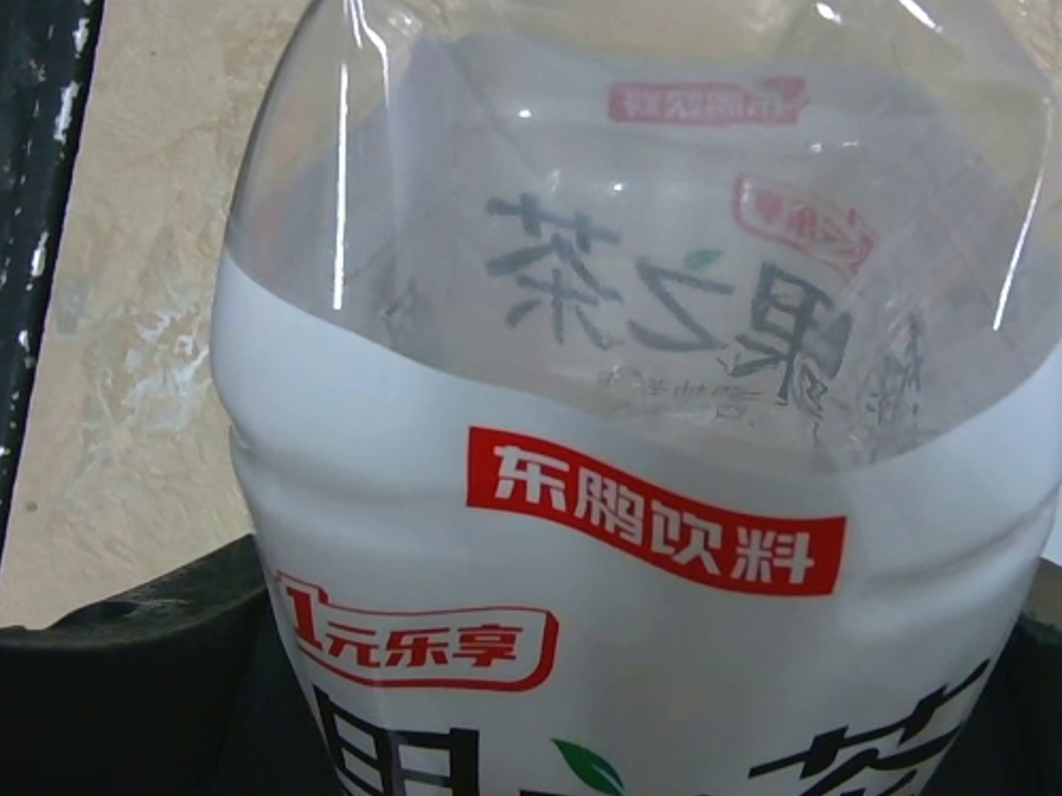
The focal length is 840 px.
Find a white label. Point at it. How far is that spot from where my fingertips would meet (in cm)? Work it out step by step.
Where the fingertips would meet: at (627, 458), depth ≈ 14.9 cm
White label: at (662, 558), depth ≈ 5.6 cm
Forward = object depth − fingertip depth = 5.6 − 14.9 = -9.3 cm
Right of the fingertips ≈ 0.3 cm
Down from the fingertips ≈ -0.4 cm
Total distance = √(forward² + right² + down²) = √((-9.3)² + 0.3² + (-0.4)²) = 9.3 cm
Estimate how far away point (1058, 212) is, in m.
0.271
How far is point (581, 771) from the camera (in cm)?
6.4
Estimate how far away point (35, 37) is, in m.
0.245
